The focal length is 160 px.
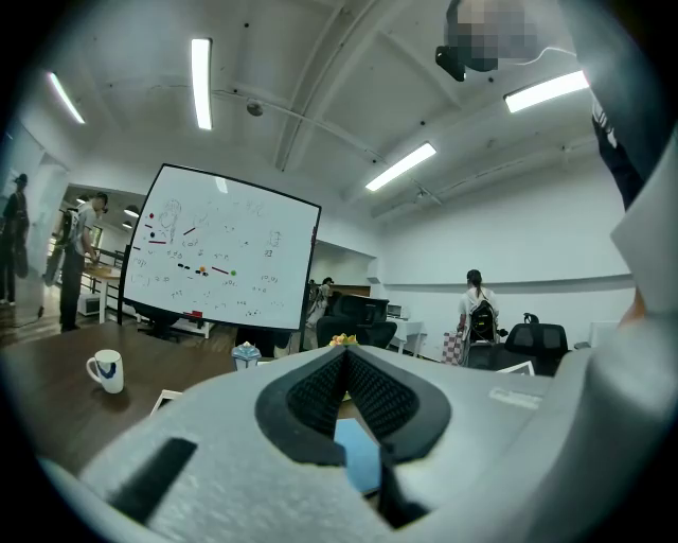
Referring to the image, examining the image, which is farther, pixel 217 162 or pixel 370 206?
pixel 370 206

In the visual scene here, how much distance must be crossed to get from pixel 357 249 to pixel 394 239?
958mm

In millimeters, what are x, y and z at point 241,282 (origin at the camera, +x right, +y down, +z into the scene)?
(-603, 77, 847)

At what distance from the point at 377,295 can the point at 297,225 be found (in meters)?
3.306

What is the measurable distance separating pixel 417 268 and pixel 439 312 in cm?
95.2

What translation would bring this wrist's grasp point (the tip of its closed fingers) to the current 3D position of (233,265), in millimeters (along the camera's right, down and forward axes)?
(-653, -77, 723)

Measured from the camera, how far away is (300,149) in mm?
2350

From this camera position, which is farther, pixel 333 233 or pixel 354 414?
pixel 333 233

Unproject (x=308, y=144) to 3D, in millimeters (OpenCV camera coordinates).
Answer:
(-603, -2168, 2336)

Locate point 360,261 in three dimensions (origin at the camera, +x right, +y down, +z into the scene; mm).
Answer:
(523, -251, 4850)

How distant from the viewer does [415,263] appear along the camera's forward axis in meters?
3.154

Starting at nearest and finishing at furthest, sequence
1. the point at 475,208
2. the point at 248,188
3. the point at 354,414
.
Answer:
the point at 354,414 < the point at 248,188 < the point at 475,208

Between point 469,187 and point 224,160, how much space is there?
4.536 m

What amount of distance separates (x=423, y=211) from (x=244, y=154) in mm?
3899

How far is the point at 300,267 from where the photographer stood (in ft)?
3.384

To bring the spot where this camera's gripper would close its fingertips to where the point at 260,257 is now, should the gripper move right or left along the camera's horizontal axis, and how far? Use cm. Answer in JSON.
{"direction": "left", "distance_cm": 51.7}

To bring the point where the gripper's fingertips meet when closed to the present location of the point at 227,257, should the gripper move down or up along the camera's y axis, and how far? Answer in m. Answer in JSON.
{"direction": "up", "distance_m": 0.126}

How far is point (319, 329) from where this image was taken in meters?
0.875

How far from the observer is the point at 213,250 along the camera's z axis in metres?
0.777

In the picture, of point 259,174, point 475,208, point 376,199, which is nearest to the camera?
point 475,208

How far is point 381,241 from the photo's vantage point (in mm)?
4126

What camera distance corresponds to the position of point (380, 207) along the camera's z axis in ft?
12.358

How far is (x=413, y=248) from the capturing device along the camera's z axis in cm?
324.9

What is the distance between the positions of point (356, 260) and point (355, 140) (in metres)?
3.392

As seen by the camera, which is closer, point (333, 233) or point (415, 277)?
point (415, 277)

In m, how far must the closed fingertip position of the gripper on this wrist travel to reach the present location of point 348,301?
0.807

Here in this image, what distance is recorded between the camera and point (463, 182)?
6.591ft
